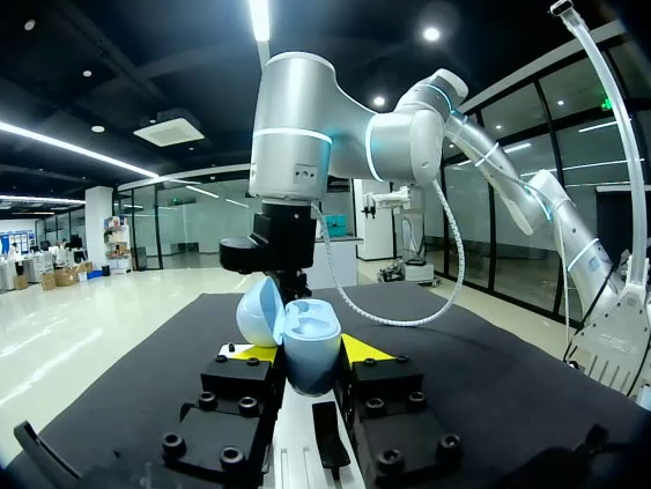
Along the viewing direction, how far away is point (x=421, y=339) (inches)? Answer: 14.9 in from the camera.
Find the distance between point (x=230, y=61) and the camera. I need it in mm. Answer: About 1791 mm from the camera.
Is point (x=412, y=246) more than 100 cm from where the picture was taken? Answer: Yes
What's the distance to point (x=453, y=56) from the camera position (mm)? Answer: Maybe 1695 mm.
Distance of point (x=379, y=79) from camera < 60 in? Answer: No
